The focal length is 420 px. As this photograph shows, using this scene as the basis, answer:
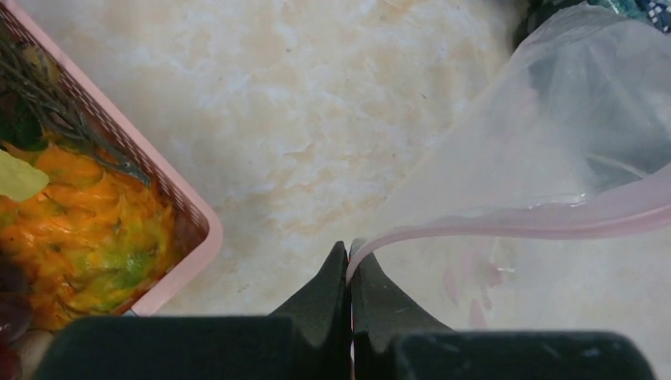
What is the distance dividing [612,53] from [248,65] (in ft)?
1.118

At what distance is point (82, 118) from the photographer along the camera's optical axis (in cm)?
22.9

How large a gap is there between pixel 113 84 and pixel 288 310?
300mm

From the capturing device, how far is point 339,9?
1.261 ft

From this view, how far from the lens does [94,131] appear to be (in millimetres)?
231

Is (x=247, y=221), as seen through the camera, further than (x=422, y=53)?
No

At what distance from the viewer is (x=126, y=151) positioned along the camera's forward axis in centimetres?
24.2

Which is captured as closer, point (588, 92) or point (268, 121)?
point (268, 121)

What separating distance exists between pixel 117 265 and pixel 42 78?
111 millimetres

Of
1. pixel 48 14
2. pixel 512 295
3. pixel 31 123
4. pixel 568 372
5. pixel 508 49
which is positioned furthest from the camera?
pixel 508 49

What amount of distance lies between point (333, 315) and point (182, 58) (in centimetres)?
31.1

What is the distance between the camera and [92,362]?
1.29 inches

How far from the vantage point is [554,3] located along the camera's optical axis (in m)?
0.385

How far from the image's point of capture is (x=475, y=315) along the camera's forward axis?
0.363m

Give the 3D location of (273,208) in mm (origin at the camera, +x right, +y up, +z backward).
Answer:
(-49, -15, -333)

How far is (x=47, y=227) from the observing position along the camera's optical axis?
202 mm

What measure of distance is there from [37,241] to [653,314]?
0.524 m

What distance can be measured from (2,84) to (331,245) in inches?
9.03

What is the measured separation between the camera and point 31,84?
0.222 metres

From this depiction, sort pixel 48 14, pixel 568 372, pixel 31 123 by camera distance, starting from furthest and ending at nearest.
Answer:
pixel 48 14
pixel 31 123
pixel 568 372

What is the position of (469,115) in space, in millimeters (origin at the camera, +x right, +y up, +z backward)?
(129, 72, -398)

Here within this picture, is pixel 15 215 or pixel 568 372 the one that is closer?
pixel 568 372

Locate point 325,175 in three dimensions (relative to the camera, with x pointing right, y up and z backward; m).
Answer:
(-0.008, 0.012, -0.350)
